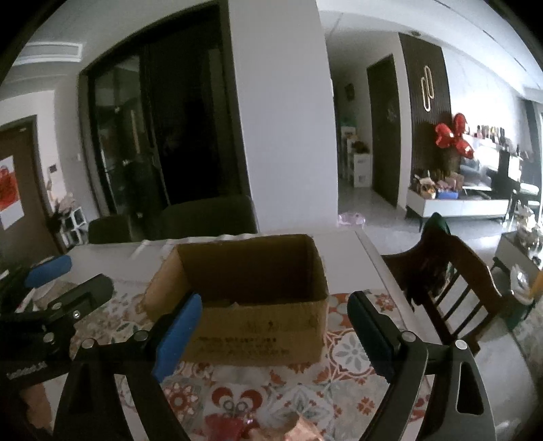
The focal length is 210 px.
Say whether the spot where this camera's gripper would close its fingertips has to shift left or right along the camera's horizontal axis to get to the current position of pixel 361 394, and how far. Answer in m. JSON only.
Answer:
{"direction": "right", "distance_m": 0.121}

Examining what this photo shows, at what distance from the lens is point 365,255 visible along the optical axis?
50.0 cm

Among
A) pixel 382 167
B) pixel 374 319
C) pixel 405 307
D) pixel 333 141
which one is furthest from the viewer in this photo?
pixel 382 167

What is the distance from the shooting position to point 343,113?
343.9 centimetres

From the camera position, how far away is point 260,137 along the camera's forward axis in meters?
1.214

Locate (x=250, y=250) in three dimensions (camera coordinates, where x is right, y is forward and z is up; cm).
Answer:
(-3.9, 33.4, -2.7)

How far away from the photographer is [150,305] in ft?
0.710

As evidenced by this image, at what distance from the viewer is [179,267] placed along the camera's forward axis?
0.333 meters

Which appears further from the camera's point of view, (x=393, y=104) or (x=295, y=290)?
(x=393, y=104)

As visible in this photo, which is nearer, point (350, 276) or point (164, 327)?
point (164, 327)

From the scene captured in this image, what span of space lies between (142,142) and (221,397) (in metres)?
1.760

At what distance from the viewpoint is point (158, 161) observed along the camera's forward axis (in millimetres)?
1395

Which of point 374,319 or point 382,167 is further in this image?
point 382,167

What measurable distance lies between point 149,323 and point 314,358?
1.114ft

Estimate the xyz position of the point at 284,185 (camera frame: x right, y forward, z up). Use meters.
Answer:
(0.063, 1.365, 0.319)

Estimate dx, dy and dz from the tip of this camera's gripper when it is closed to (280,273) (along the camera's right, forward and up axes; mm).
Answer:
(9, 225, -32)

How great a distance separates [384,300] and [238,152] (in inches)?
47.31

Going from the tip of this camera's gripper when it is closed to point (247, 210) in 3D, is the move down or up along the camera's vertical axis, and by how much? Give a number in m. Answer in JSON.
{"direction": "up", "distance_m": 0.114}

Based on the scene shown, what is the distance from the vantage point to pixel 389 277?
0.411 m

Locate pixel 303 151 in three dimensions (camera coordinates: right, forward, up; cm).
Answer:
(18.3, 125.5, 52.0)

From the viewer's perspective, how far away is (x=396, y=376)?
0.052 m

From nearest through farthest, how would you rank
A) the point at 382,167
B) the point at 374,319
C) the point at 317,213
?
the point at 374,319 → the point at 317,213 → the point at 382,167

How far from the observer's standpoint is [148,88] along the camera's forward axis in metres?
1.111

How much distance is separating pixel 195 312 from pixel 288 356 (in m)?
0.201

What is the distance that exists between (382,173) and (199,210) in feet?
9.523

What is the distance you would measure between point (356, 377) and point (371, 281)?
226 millimetres

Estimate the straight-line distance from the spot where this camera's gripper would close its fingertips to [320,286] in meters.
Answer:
0.135
